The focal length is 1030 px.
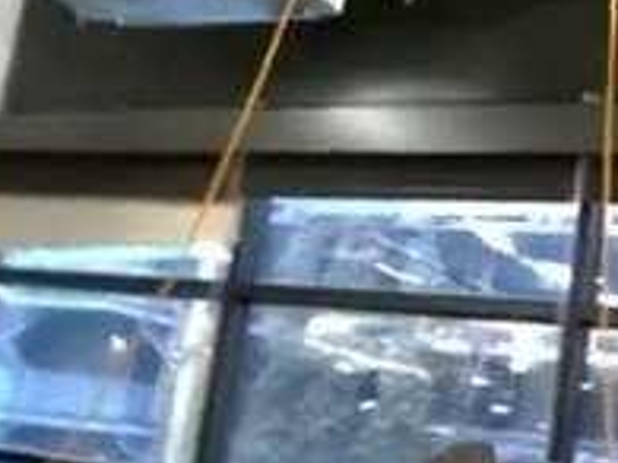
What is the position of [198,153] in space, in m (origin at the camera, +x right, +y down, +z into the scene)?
(-0.436, -0.322, 4.690)

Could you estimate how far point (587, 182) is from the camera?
3.653m

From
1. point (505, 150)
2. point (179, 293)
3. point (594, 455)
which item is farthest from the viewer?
point (179, 293)

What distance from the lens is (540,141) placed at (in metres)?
3.737

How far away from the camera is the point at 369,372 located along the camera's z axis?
399.6 cm

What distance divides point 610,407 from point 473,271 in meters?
0.756

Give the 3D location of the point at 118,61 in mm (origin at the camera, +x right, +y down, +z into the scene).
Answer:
(-799, -747, 5049)

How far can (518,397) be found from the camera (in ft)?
11.893

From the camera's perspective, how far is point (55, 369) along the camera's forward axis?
495.1 cm

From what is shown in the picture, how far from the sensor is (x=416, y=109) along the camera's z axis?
4.085 m

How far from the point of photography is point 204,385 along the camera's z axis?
14.569ft

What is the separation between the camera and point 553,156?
3.760 metres

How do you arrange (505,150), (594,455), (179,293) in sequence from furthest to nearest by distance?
(179,293), (505,150), (594,455)

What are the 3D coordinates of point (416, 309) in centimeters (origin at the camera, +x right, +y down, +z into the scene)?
(41.1, 29.4, 394.4)

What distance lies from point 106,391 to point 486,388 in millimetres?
1814

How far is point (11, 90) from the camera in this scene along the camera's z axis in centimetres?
542.3

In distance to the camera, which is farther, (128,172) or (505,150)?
(128,172)

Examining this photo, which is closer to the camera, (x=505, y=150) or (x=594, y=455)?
(x=594, y=455)

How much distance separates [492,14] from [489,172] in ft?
2.035

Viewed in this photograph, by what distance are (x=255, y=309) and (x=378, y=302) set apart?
0.571 metres

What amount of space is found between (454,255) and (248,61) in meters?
1.307

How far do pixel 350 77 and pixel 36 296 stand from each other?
1826mm
